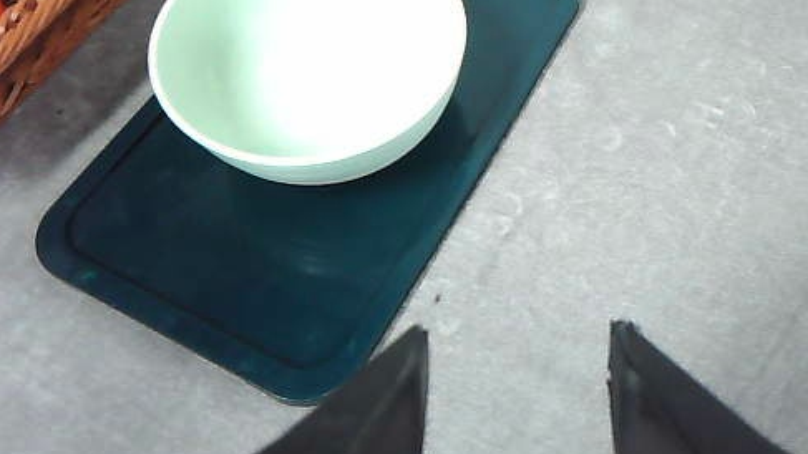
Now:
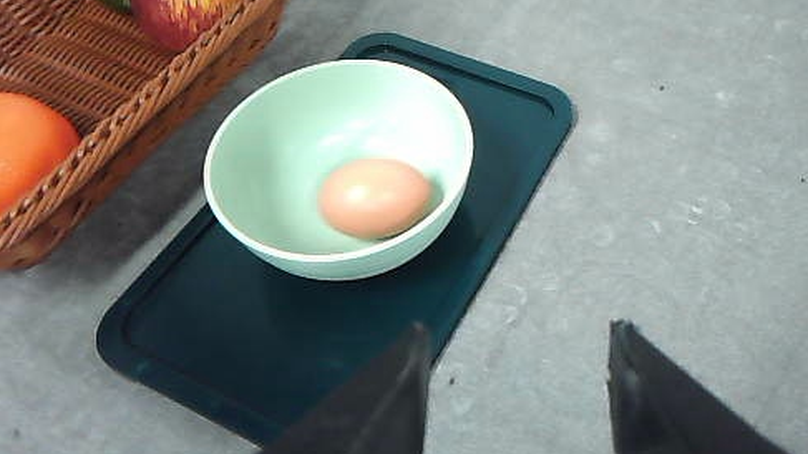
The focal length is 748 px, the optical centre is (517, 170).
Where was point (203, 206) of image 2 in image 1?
[151, 95]
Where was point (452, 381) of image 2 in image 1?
[437, 299]
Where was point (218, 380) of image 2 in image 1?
[174, 292]
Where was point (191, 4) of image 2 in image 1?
out of view
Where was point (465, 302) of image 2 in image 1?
[453, 211]
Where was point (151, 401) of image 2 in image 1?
[100, 314]
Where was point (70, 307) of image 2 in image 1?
[7, 204]
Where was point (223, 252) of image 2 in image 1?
[176, 148]
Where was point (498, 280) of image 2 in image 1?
[491, 187]
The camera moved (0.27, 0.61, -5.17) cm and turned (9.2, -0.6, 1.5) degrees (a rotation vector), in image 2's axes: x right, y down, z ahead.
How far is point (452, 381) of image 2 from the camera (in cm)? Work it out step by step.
Same point in image 1: (437, 299)
Lens distortion: small
Corrected for the turn = (437, 299) rotated by (-9.2, 0.6, -1.5) degrees = (447, 429)
Parallax in y = 429 − 381 = 48 px
Pixels from centre = 429 − 170 = 259 px
Depth = (focal length × move down − pixels from centre × move ahead) / parallax = (748 × 0.61 − 259 × (-5.17)) / 48 = (456.28 − (-1339.03)) / 48 = 1795.31 / 48 = 37.4 cm
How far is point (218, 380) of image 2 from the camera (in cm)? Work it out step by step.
Same point in image 1: (174, 292)
Lens distortion: small
Corrected for the turn = (174, 292) rotated by (-9.2, 0.6, -1.5) degrees = (175, 428)
Parallax in y = 428 − 380 = 48 px
Pixels from centre = 428 − 170 = 258 px
Depth = (focal length × move down − pixels from centre × move ahead) / parallax = (748 × 0.61 − 258 × (-5.17)) / 48 = (456.28 − (-1333.86)) / 48 = 1790.14 / 48 = 37.3 cm
